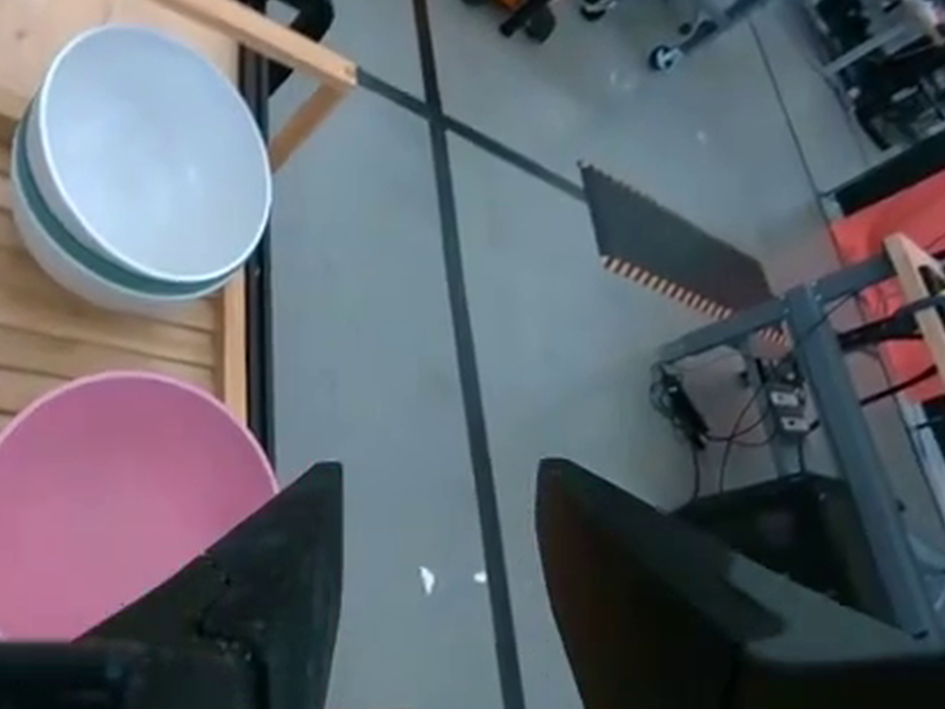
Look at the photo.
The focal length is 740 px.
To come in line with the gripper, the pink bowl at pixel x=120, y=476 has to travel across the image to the right.
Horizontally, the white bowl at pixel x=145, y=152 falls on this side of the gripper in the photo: left
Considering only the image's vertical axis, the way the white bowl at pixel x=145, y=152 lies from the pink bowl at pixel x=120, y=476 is up.
